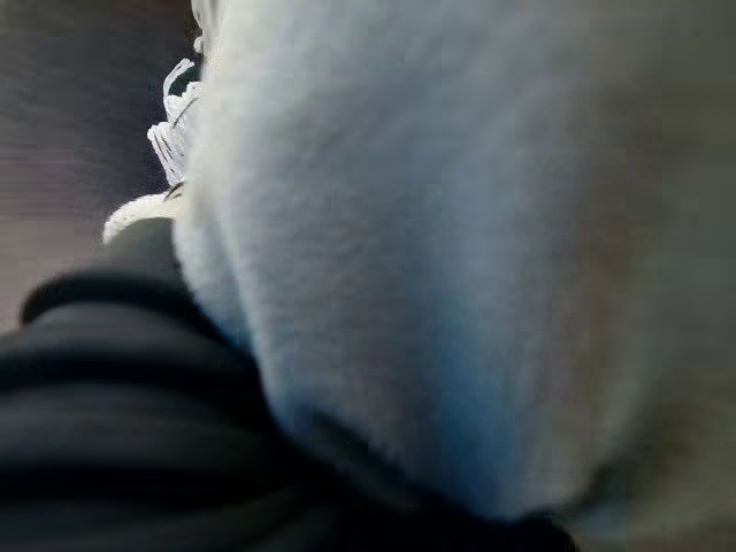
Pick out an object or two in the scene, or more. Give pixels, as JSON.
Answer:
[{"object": "cushion", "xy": [460, 231]}]

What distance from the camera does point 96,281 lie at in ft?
0.175

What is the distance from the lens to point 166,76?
627 mm
